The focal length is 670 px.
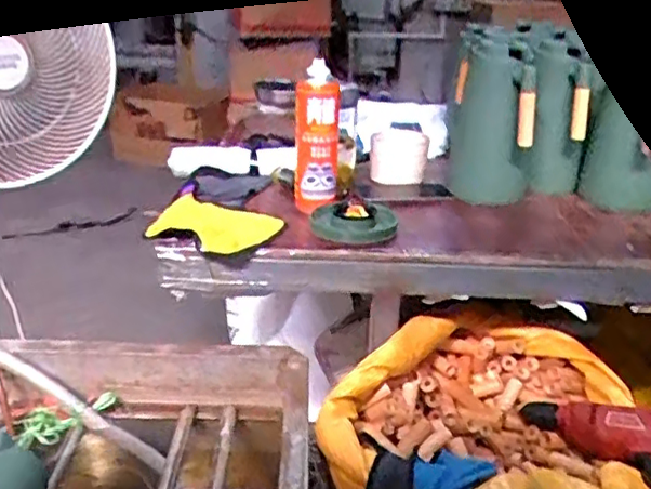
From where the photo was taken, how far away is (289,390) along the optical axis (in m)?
0.923

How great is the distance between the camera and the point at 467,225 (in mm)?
1073

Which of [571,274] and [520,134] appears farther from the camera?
[520,134]

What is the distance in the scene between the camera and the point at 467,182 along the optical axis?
1106 millimetres

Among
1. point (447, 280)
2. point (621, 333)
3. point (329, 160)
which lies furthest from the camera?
point (621, 333)

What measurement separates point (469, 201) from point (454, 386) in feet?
0.977

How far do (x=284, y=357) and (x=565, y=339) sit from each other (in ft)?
1.379

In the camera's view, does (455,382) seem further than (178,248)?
Yes

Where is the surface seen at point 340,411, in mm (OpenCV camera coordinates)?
(18, 208, 832)

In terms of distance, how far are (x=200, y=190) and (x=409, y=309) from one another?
37.6 centimetres

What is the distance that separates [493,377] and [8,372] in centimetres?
70.8

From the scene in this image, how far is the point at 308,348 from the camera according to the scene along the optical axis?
68.09 inches

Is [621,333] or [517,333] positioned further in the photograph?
[621,333]

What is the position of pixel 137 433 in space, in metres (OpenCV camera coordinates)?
(-0.270, 0.272, 0.965)

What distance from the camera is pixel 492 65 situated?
3.735 feet

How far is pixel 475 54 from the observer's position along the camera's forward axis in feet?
3.944

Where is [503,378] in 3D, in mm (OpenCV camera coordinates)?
(274, 206, 1031)

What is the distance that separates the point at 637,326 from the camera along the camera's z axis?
1.326 meters

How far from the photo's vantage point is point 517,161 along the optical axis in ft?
3.661

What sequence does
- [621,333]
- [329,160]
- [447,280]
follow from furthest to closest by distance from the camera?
1. [621,333]
2. [329,160]
3. [447,280]

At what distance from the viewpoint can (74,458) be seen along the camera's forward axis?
0.947 meters

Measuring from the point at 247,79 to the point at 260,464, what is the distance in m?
2.169

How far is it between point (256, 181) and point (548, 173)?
0.495 metres
